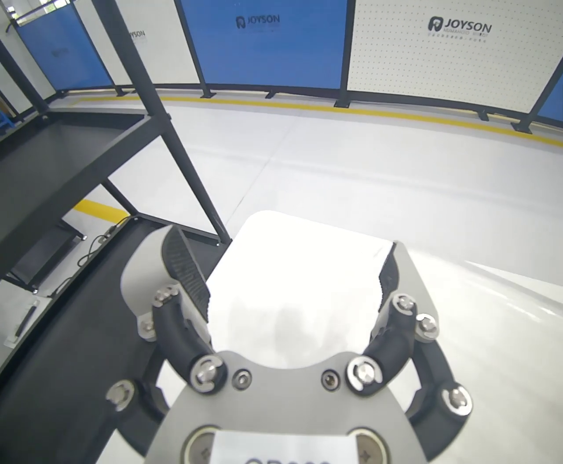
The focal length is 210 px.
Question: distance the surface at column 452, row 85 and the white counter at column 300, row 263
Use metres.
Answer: approx. 2.10 meters

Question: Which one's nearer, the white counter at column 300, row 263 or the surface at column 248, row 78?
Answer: the white counter at column 300, row 263

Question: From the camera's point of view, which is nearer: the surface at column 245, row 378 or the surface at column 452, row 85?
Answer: the surface at column 245, row 378

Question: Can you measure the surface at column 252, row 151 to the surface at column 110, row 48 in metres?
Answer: approx. 2.36 meters

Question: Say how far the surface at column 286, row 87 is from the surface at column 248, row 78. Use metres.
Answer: approx. 0.38 meters

